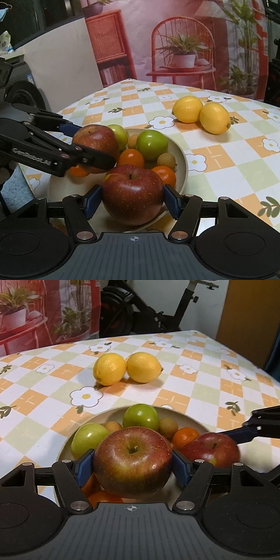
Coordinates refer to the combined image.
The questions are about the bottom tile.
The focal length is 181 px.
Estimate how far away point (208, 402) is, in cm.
30.8
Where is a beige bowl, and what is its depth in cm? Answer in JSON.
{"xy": [190, 422], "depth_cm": 23.5}
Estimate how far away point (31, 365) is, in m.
0.373
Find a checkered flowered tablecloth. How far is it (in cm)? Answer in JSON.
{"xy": [16, 404], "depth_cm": 27.4}
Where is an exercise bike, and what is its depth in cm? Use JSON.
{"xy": [148, 307], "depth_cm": 108.2}
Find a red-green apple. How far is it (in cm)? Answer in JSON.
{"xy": [133, 459], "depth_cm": 12.0}
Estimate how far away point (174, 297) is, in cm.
124.7
